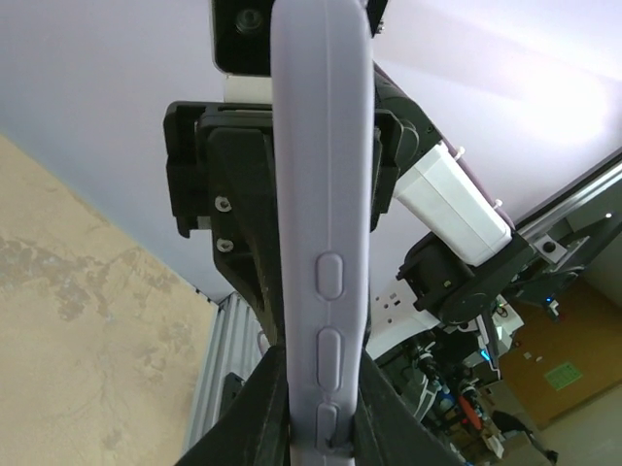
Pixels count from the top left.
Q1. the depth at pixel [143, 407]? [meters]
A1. about 0.459 m

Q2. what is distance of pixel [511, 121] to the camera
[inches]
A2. about 28.1 in

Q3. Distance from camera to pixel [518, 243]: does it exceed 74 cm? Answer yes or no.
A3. no

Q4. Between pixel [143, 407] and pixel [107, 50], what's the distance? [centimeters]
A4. about 53.6 cm

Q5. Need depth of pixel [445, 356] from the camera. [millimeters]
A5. about 1773 mm

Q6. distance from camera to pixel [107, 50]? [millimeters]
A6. about 598 mm

